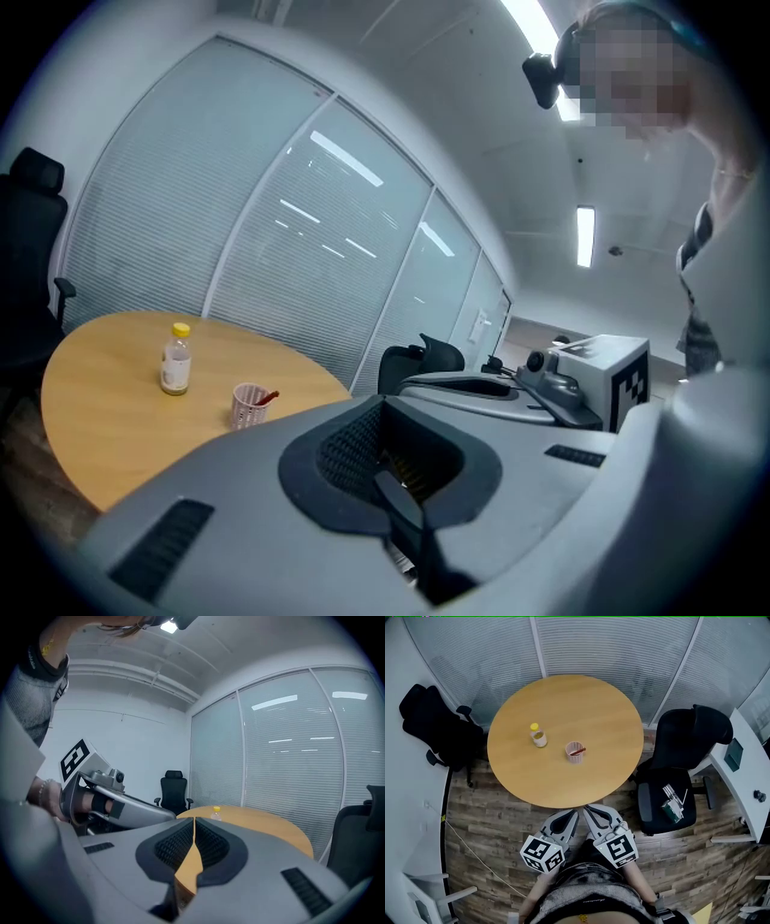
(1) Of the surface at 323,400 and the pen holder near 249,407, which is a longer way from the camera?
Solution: The surface at 323,400
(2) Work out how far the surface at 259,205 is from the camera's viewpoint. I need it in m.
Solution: 0.82 m
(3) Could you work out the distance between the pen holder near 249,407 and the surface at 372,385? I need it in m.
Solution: 1.40 m
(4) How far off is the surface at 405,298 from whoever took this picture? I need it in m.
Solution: 1.60 m
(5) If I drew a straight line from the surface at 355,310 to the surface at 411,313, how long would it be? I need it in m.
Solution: 0.59 m
